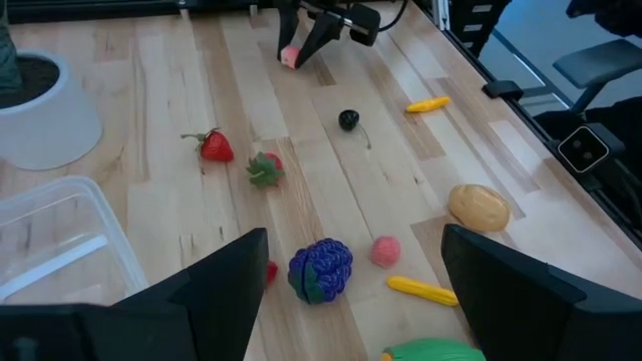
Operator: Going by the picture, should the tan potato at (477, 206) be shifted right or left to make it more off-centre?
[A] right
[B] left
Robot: [A] right
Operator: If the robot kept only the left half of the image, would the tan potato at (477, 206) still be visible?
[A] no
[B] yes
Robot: [A] no
